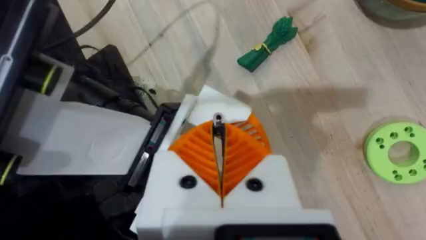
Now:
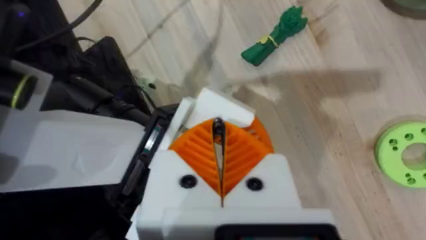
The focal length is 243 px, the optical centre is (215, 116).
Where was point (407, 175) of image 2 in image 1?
[394, 172]
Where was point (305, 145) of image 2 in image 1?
[298, 145]
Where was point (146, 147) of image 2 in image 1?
[152, 139]
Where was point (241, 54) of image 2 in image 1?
[237, 60]
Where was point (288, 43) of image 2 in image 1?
[280, 50]
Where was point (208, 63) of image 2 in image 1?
[206, 69]
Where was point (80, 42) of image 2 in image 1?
[83, 50]
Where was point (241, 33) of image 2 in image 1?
[237, 41]
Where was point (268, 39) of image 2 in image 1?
[262, 46]
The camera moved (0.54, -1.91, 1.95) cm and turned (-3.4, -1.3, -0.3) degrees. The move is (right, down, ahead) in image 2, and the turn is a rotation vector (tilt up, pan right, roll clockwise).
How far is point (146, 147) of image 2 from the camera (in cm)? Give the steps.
Same point in image 1: (152, 139)
Lens distortion: small
Corrected for the turn = (152, 139) rotated by (3.4, 1.3, 0.3) degrees = (158, 124)
Shift in y = 124 - 147 = -23 px
Pixels from centre = 124 - 116 = 8 px
Depth = (focal length × move down - pixels from centre × move ahead) / shift = (243 × (-1.91) - 8 × 1.95) / (-23) = (-464.13 - 15.6) / (-23) = -479.73 / (-23) = 20.9 cm
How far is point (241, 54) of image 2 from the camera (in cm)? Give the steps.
Same point in image 1: (237, 60)
Lens distortion: small
Corrected for the turn = (237, 60) rotated by (3.4, 1.3, 0.3) degrees = (243, 45)
Shift in y = 45 - 54 = -9 px, too small to triangulate
Depth by eye ≈ 35.9 cm
